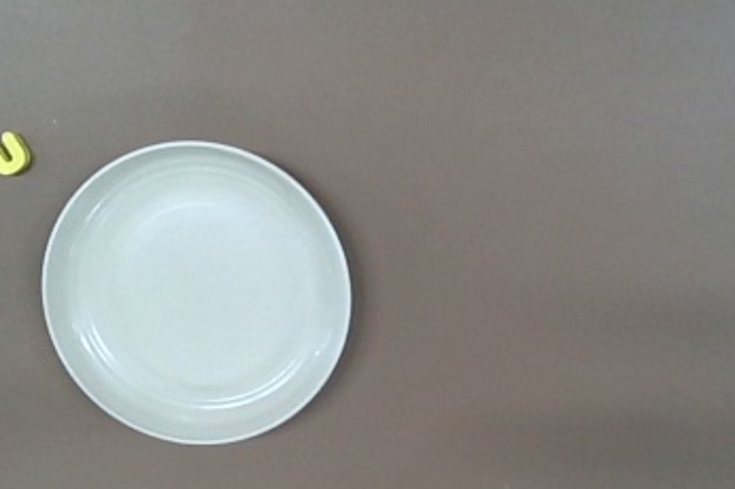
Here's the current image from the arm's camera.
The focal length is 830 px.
how wide the beige plate is? Answer in a sentence. Answer: It measures about 0.199 metres.
